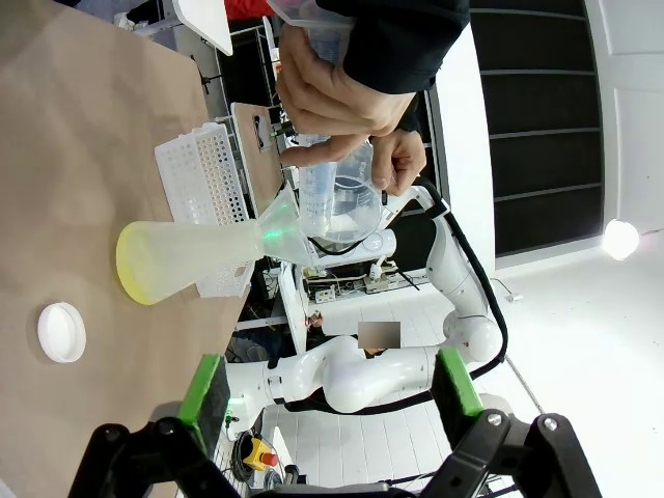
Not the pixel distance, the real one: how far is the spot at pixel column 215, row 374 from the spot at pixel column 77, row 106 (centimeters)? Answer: 38 cm.
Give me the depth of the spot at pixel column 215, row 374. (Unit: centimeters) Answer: 12 cm.
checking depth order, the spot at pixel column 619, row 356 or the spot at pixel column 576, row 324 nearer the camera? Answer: The spot at pixel column 619, row 356.
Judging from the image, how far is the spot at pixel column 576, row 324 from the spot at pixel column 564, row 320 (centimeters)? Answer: 15 cm.
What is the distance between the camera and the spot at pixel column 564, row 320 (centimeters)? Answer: 369 cm.
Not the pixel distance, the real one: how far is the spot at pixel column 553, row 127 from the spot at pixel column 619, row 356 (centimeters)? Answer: 316 cm.
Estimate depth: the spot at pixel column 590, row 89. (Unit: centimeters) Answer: 413 cm.
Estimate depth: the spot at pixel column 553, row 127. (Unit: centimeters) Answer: 436 cm.
